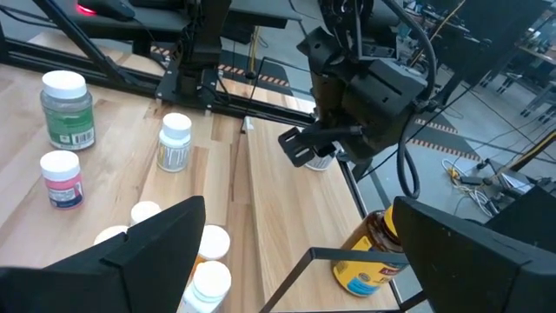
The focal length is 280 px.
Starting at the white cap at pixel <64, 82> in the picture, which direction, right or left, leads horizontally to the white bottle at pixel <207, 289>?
right
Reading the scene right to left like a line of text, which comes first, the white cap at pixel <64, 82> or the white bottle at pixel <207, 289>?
the white bottle
